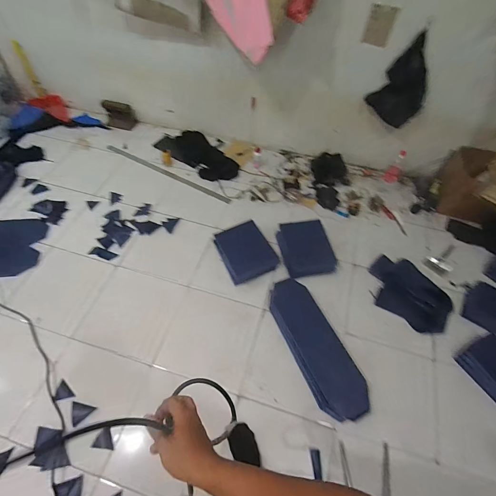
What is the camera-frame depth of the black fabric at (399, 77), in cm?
145.9
